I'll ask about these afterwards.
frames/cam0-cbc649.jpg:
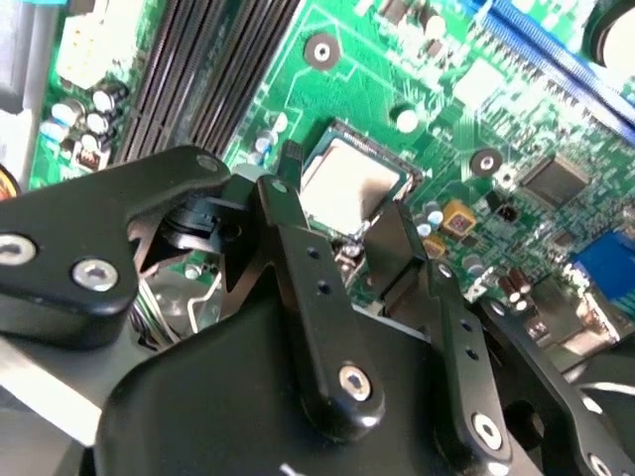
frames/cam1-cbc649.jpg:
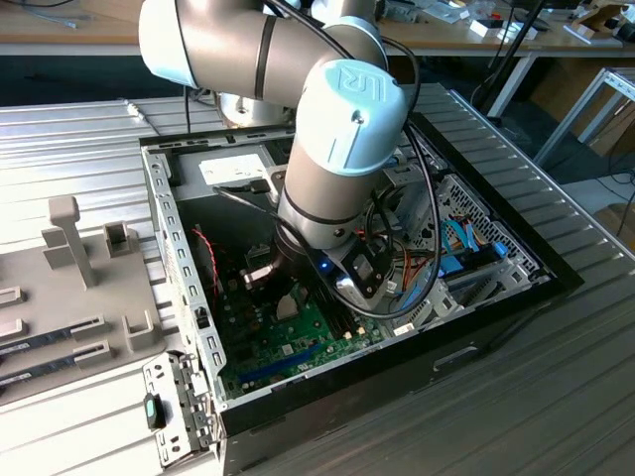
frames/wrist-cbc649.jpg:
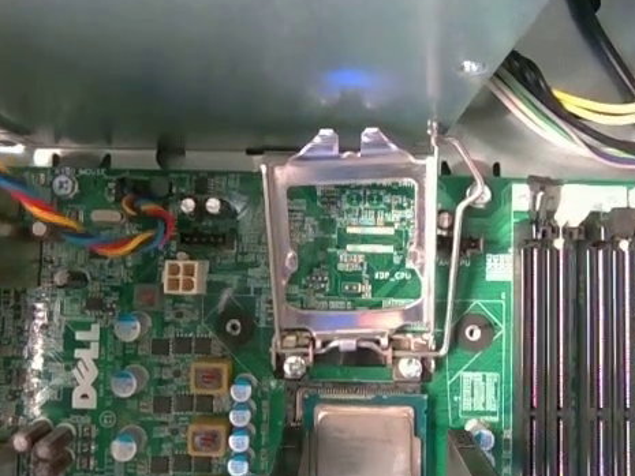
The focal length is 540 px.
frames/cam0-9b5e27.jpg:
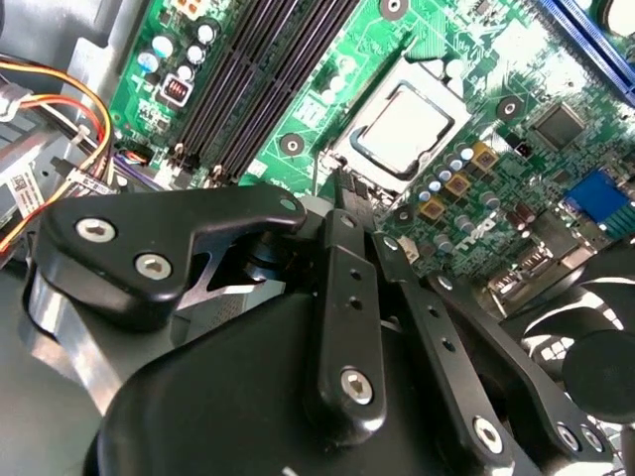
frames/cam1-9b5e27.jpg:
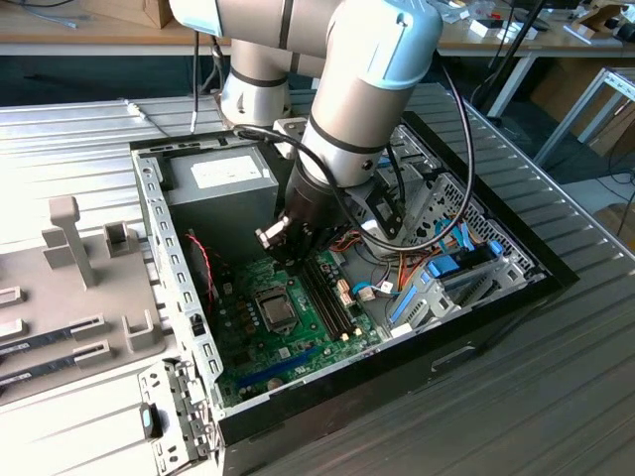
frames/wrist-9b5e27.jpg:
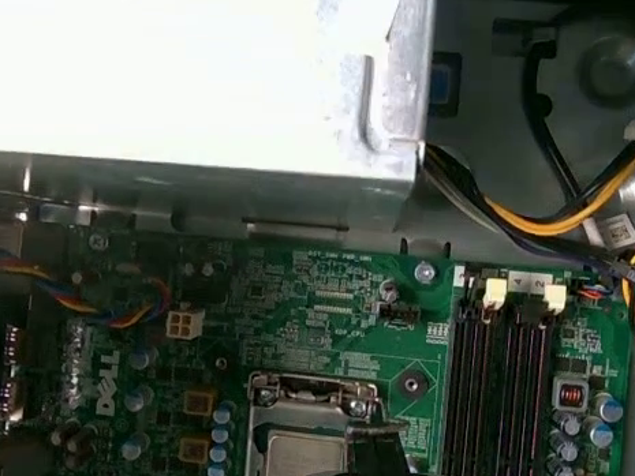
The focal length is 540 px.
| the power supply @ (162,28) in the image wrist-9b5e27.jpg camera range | 7.3 cm. |
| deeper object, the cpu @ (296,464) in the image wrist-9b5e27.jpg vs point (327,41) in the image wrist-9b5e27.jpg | The cpu @ (296,464) in the image wrist-9b5e27.jpg. |
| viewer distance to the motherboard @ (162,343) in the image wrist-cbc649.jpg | 16.9 cm. |
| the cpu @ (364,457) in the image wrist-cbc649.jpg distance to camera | 15.9 cm. |
